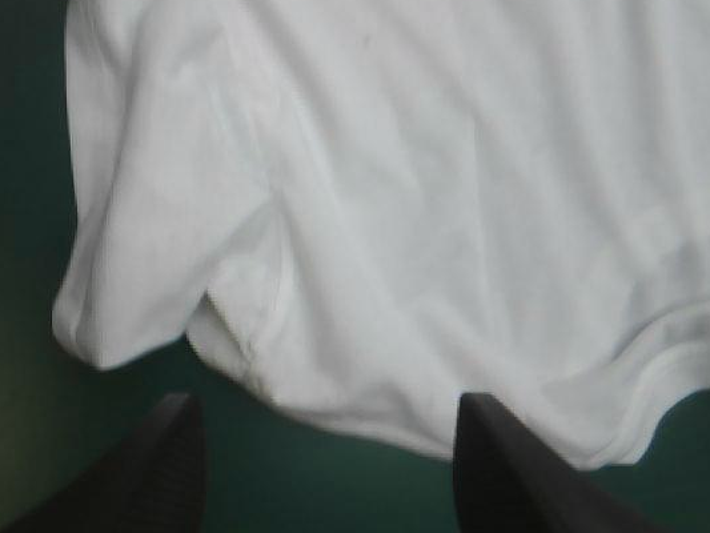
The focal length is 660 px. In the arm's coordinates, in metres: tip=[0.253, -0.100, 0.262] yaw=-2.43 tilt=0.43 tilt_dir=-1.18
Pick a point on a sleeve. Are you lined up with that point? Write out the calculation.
Sleeve: at (133, 273)
Going straight down, the gripper lands at: (279, 360)
Error right in the picture ≈ -0.057 m
Error up in the picture ≈ 0.037 m
Picture right, in the arm's axes = (cos(yaw), sin(yaw)) = (cos(-2.43), sin(-2.43)) = (-0.757, -0.653)
Picture up, in the arm's axes = (-sin(yaw), cos(yaw)) = (0.653, -0.757)
Move = error right * picture right + error up * picture up = -0.057 * (-0.757, -0.653) + 0.037 * (0.653, -0.757) = (0.067, 0.009) m
Target = tip + move = (0.253, -0.100) + (0.067, 0.009) = (0.320, -0.091) m
Distance to move = sqrt(0.067^2 + 0.009^2) = 0.068 m
Lined up (within 0.02 m)? 0.068 >= 0.02, so no
